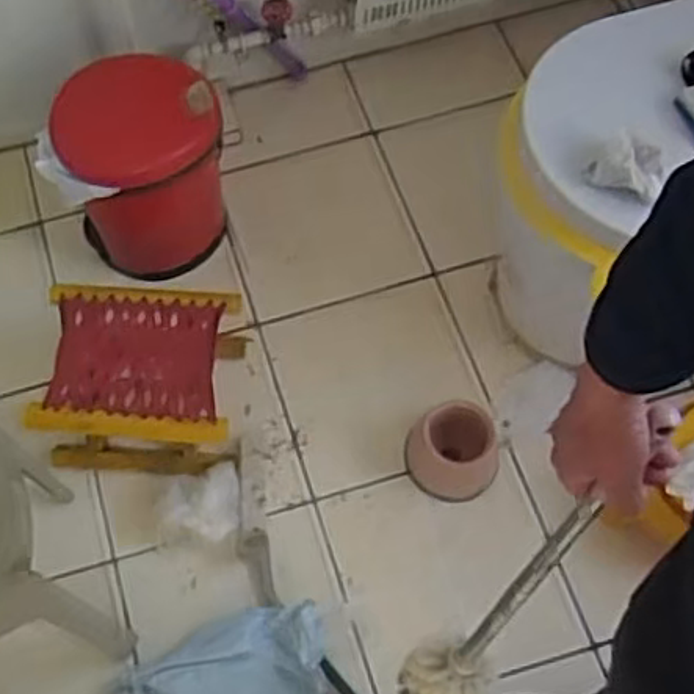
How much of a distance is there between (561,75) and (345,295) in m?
0.501

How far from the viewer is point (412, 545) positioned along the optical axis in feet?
4.447

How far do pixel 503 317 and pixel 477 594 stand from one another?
42.8cm

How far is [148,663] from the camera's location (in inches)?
49.12

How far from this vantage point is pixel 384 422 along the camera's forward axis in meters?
1.432

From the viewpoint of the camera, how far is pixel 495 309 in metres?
1.504

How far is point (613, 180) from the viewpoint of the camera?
1079 millimetres

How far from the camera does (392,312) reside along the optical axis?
4.956ft

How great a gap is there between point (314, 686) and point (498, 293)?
64.9 centimetres

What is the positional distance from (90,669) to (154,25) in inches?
39.25

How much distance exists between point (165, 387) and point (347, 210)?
0.489 metres

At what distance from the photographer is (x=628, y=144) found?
3.566 ft

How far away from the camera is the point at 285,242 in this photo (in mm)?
1543

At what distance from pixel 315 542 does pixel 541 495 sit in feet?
1.063

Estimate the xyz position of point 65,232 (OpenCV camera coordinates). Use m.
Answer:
(-0.471, -0.191, 1.526)

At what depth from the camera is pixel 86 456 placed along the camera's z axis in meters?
1.364

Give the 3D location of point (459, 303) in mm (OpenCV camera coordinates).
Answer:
(173, -71, 1516)

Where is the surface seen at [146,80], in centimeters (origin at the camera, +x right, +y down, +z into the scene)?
(-27.9, -36.8, 127.2)
